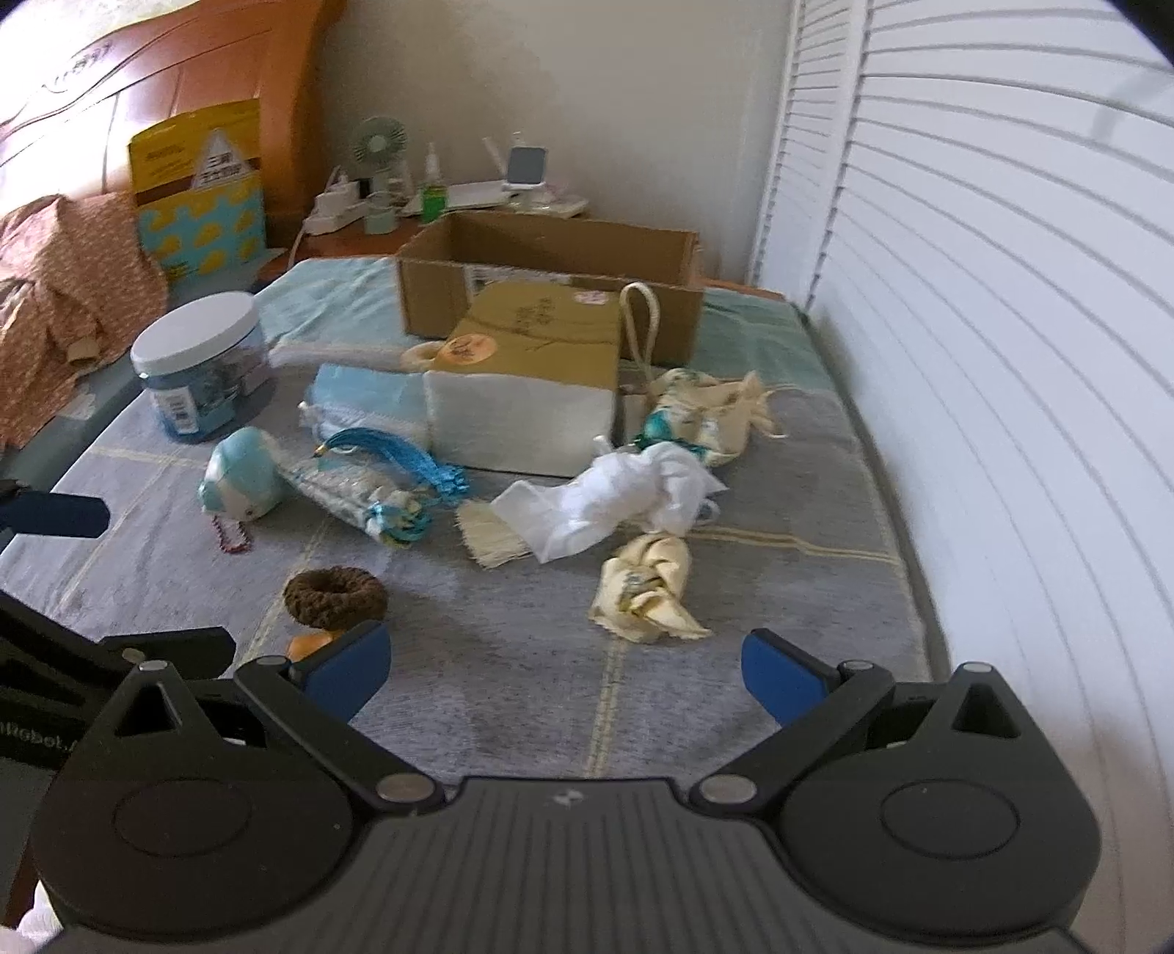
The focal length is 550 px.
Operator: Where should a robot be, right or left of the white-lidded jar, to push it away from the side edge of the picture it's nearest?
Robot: left
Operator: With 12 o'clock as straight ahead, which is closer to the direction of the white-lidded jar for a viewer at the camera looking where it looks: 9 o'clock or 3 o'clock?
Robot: 9 o'clock
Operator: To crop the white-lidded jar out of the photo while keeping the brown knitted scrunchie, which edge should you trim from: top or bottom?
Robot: top
